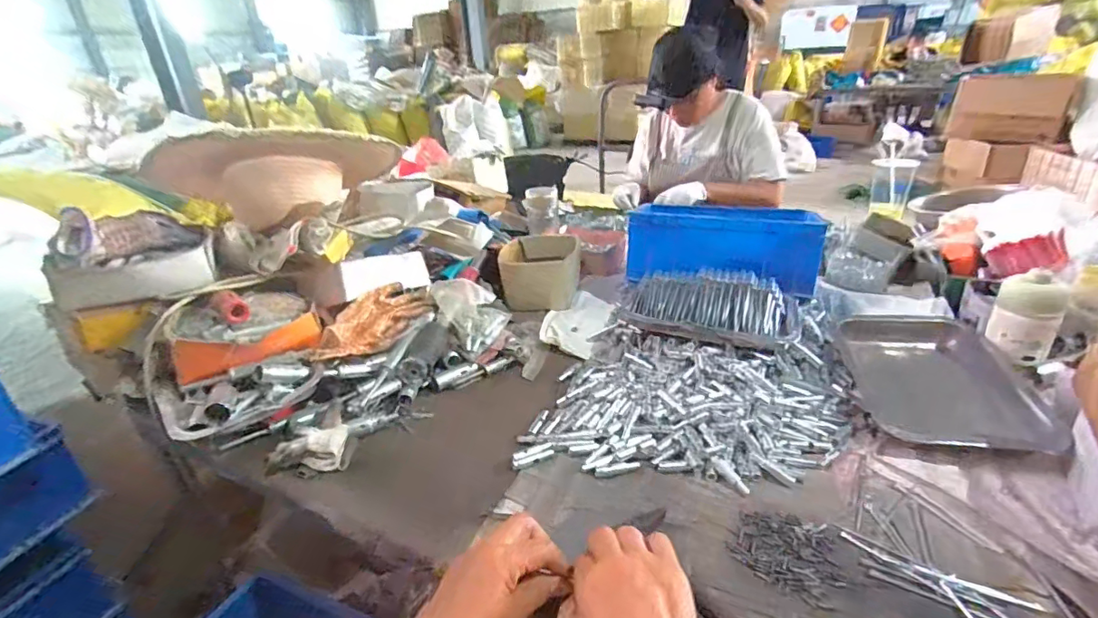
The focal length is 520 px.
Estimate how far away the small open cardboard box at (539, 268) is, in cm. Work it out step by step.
Endpoints: (498, 272), (580, 272)
Physical span ≈ 16.1 cm
Apparent span = 580 - 498 = 82 px
Distance = focal length × physical span / apparent span = 520 × 16.1 / 82 = 102.1 cm
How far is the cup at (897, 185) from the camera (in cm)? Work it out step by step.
Endpoints: (895, 142), (872, 213)
Physical span ≈ 17.1 cm
Apparent span = √((895 - 872)² + (213 - 142)²) = 75 px
Distance = focal length × physical span / apparent span = 520 × 17.1 / 75 = 118.6 cm
